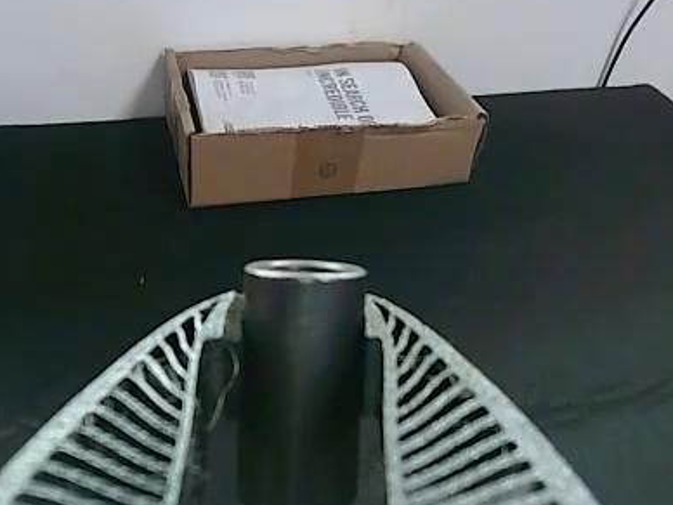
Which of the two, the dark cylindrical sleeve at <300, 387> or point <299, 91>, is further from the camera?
point <299, 91>
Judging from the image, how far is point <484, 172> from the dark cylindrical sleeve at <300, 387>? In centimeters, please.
around 43.4 cm
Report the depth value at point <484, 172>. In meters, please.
around 0.537 m
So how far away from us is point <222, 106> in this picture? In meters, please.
around 0.493 m
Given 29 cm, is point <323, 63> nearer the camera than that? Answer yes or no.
no
